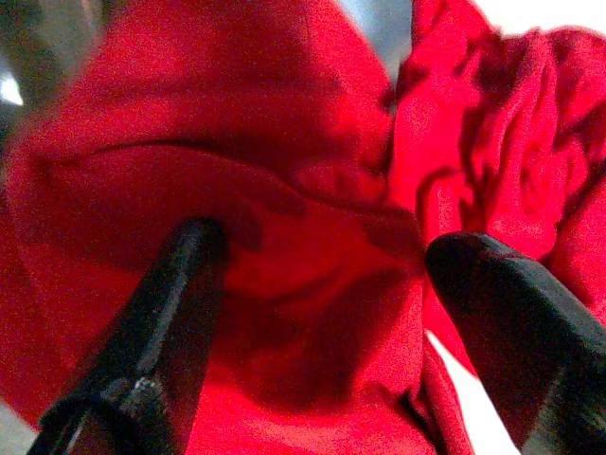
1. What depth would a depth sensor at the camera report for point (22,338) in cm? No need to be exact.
approx. 9 cm
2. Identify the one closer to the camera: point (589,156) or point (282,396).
point (282,396)
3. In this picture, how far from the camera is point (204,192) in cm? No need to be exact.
approx. 10 cm
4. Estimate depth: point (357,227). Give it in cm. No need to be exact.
approx. 11 cm
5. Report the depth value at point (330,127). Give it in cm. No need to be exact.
approx. 12 cm
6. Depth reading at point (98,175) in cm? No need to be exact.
approx. 10 cm
